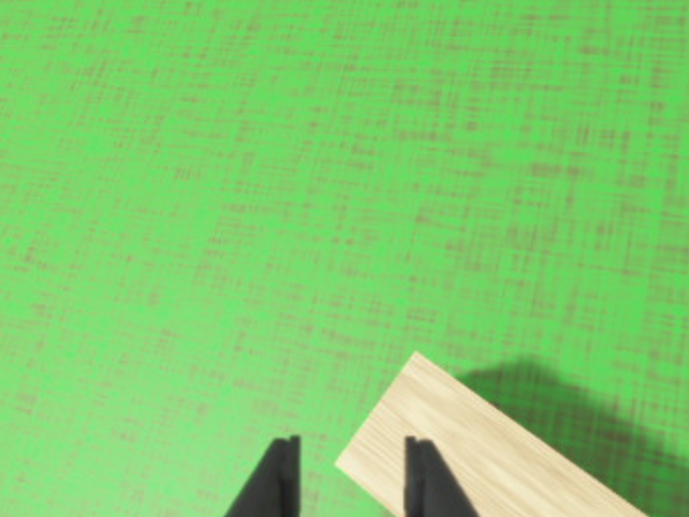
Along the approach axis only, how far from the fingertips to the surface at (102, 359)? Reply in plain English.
Along the tool axis, the surface at (102, 359) sits beyond the tool tip by 28.2 centimetres.
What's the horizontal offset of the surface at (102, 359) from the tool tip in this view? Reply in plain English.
Compared with the fingertips, the surface at (102, 359) sits off to the side by 15.6 centimetres left.
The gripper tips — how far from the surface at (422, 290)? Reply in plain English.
The gap between the jaw tips and the surface at (422, 290) is about 25.3 centimetres.
